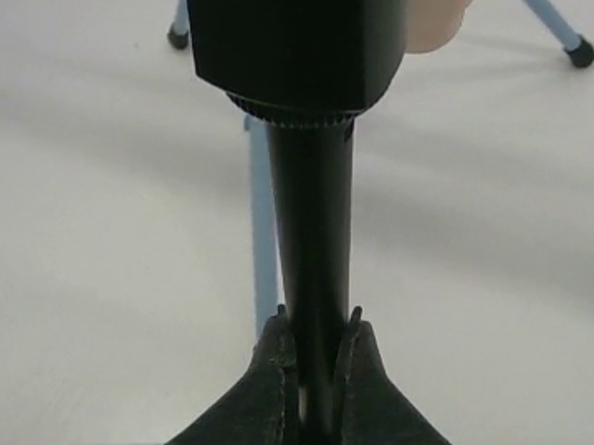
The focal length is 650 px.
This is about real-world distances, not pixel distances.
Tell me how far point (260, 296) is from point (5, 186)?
289mm

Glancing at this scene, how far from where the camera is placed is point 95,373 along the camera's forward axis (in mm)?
422

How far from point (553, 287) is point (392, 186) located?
0.446ft

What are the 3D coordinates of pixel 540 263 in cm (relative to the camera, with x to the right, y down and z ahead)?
(15.6, 2.6, 40.5)

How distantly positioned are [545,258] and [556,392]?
92 mm

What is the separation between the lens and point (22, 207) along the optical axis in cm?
52.8

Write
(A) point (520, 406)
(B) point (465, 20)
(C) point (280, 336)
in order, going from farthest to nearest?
(B) point (465, 20) > (A) point (520, 406) > (C) point (280, 336)

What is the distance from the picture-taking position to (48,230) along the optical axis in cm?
50.7

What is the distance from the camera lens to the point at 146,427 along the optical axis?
1.281 feet

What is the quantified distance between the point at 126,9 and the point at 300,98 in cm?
65.0

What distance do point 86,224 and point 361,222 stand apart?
0.684 feet

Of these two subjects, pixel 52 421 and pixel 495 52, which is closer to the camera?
pixel 52 421

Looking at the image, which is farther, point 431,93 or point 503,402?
point 431,93

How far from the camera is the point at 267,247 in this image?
35.8 centimetres

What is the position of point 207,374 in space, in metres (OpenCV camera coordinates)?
(-0.055, 0.094, 0.404)

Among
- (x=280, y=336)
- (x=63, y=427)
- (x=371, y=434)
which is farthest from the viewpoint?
(x=63, y=427)

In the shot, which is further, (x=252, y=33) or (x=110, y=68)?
(x=110, y=68)

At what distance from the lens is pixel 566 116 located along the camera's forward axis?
47.8 centimetres

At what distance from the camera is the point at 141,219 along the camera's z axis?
49.7cm

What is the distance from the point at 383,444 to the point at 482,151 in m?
0.423

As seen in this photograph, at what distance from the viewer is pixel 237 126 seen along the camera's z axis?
540 mm

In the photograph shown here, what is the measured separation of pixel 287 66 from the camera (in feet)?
0.273

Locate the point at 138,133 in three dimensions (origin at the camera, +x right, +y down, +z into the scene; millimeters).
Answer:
(-131, -74, 557)
